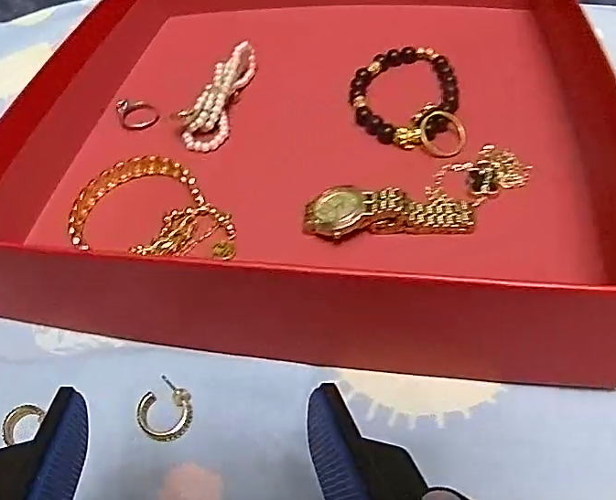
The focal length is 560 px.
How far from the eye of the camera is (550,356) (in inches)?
5.77

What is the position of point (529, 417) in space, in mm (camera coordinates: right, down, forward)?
(68, 49, 156)

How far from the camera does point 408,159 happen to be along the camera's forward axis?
23.0cm

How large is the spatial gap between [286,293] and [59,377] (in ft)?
0.30

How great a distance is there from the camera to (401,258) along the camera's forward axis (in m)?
0.20

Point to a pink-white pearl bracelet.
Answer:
(221,96)

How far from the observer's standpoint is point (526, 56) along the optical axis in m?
0.27

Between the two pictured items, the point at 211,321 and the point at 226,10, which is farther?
the point at 226,10

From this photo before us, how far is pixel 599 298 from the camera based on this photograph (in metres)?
0.12

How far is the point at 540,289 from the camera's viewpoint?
0.411ft

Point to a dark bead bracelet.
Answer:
(405, 87)

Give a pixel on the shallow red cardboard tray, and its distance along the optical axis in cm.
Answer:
(313, 311), 15.0 cm

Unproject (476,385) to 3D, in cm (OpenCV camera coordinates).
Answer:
(5.3, 4.0, 16.4)

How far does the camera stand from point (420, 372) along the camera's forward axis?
6.54 inches

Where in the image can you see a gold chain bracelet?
(139, 206)

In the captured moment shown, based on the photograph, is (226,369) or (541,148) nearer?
(226,369)

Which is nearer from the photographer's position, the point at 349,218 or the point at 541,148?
the point at 349,218

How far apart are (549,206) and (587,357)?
0.253 feet

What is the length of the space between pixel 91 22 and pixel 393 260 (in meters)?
0.20

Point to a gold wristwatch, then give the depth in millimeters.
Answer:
(368,210), 200 millimeters

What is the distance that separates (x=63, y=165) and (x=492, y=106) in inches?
8.03

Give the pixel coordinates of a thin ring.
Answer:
[136,114]

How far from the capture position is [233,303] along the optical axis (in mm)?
153
